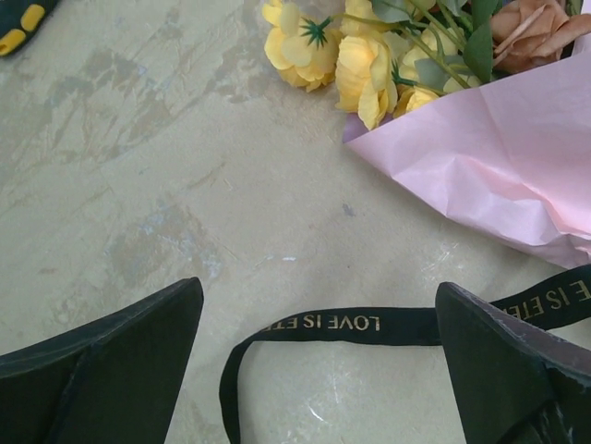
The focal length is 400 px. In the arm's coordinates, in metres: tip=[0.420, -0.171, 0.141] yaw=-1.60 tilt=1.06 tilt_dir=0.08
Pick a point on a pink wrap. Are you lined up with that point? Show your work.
Pink wrap: pixel (564, 157)
Where the gripper would land, going straight down: (359, 298)
Error right in the image ≈ 0.118 m
Error up in the image ≈ 0.073 m
Image right, in the arm's axes = (cos(yaw), sin(yaw)) = (cos(-1.60), sin(-1.60)) = (-0.029, -1.000)
Image up, in the arm's axes = (-sin(yaw), cos(yaw)) = (1.000, -0.029)
Move = error right × image right + error up × image up = 0.118 × (-0.029, -1.000) + 0.073 × (1.000, -0.029) = (0.070, -0.120) m
New position = tip + move = (0.420, -0.171) + (0.070, -0.120) = (0.490, -0.291) m
Distance to move = √(0.070² + (-0.120)²) = 0.139 m
Lined up (within 0.02 m)? 0.139 ≥ 0.02, so no
